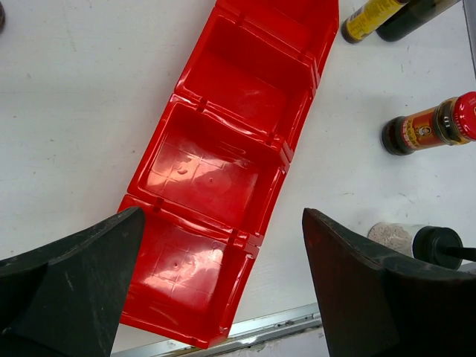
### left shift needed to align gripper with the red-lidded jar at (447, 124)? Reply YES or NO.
NO

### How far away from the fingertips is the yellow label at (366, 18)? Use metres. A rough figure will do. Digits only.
0.45

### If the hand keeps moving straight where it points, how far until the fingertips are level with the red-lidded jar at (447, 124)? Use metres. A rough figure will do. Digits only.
0.22

